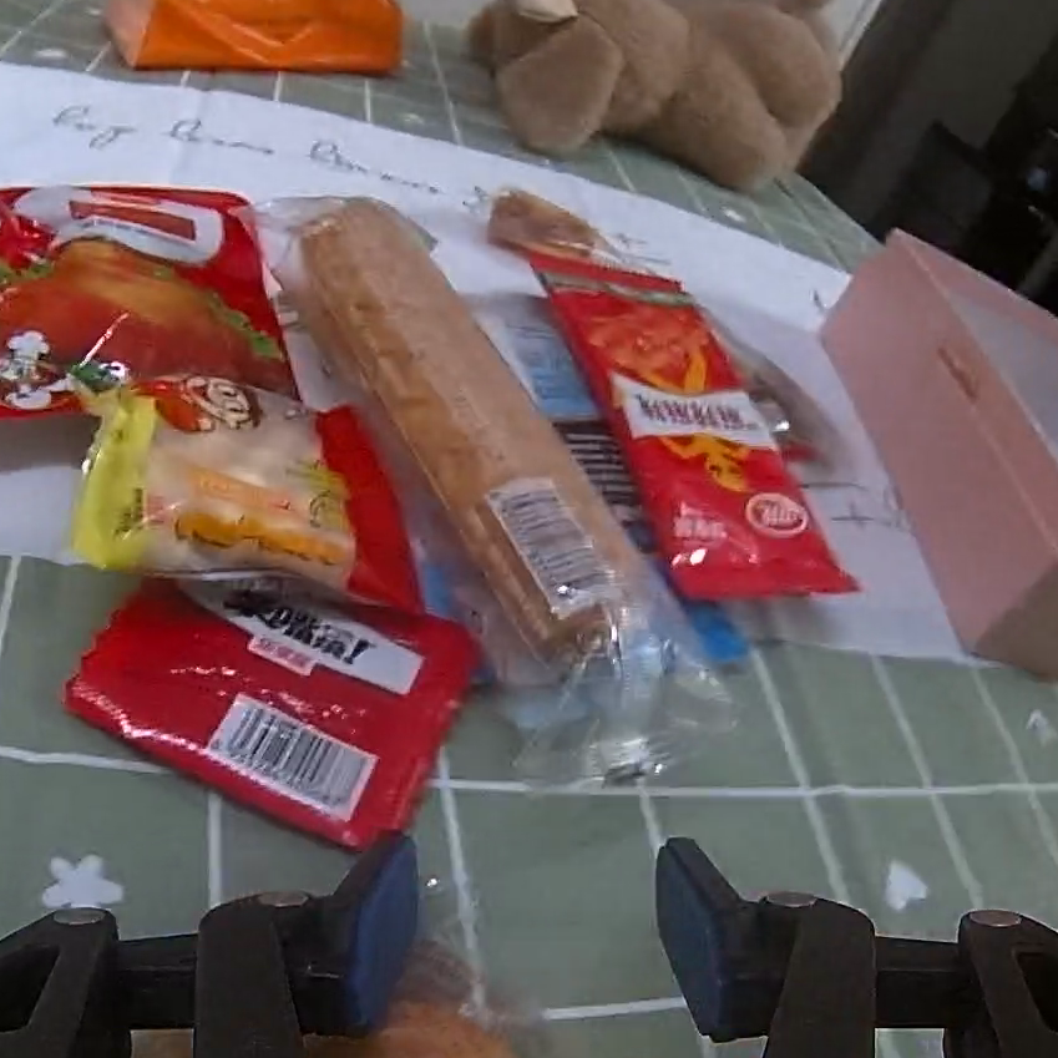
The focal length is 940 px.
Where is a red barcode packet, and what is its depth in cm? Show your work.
Pixel: (269, 717)
Endpoints: (114, 612), (437, 752)
Size in the image = sqrt((437 - 114)**2 + (752 - 612)**2) = 352 px
Actual size ~ 7.2 cm
Distance = focal length * actual size / size in the image = 940 * 7.2 / 352 = 19.2 cm
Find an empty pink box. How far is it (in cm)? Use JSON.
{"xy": [1054, 474], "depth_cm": 27.1}
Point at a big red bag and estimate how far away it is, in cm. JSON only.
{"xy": [114, 305], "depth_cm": 21.7}
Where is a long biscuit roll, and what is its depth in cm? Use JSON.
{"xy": [456, 436], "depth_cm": 19.9}
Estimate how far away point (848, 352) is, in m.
0.395
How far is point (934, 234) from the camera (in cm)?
203.5
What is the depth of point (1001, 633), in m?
0.291
